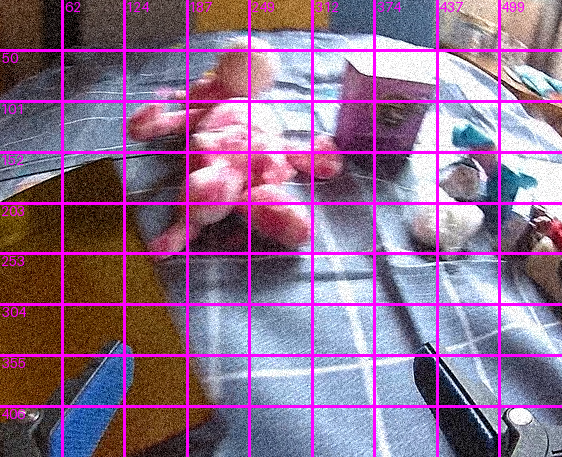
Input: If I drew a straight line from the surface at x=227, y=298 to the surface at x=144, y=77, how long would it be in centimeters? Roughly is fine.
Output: about 55 cm
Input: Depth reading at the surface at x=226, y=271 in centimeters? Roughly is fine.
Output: about 27 cm
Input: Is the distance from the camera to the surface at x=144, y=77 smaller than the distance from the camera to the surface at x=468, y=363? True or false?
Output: false
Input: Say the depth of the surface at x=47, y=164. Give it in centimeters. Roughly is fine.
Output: about 39 cm
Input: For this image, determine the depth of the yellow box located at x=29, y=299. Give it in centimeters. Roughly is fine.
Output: about 24 cm
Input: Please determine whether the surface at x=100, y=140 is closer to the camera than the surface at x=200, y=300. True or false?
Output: false
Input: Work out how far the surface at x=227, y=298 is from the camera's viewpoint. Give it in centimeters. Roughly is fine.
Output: about 25 cm
